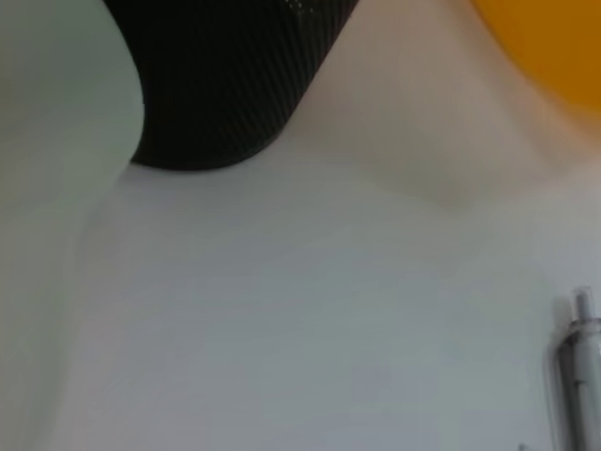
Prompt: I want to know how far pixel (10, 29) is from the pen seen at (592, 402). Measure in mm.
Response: I'd say 176 millimeters.

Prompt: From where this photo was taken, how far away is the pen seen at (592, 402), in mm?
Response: 230 millimeters from the camera.

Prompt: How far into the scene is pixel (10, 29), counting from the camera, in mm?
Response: About 180 millimeters.

